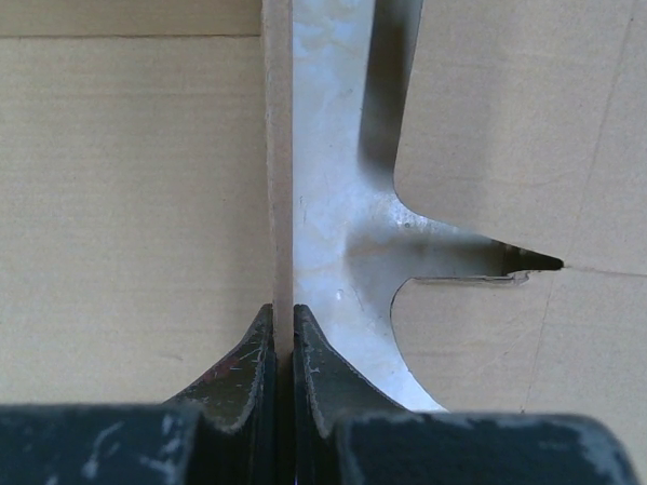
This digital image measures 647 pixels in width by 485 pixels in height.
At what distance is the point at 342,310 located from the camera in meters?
0.175

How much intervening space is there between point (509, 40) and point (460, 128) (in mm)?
26

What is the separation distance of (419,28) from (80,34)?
0.339ft

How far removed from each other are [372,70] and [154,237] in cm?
9.2

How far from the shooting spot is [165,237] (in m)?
0.157

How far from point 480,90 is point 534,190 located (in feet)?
0.111

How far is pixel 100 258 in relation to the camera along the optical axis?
0.517ft

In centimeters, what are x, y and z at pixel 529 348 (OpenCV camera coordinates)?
(6.5, 3.4, 15.1)

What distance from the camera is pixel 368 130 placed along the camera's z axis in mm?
160

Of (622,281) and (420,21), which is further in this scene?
(622,281)

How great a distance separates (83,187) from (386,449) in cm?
15.1

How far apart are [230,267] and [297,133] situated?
0.168 feet

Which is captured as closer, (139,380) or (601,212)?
(601,212)

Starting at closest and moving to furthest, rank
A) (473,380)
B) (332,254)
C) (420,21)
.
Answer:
(420,21), (473,380), (332,254)

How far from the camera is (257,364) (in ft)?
0.304

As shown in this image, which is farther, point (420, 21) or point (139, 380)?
point (139, 380)

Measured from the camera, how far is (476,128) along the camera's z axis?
13.5cm

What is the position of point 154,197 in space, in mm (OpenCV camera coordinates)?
(-57, -15, 155)

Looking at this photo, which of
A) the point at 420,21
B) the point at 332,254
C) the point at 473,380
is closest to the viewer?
the point at 420,21

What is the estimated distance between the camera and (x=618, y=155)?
140 millimetres

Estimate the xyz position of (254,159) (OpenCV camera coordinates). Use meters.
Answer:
(-0.023, -0.027, 0.154)

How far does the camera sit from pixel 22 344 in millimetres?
163

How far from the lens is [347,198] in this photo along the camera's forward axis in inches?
6.50
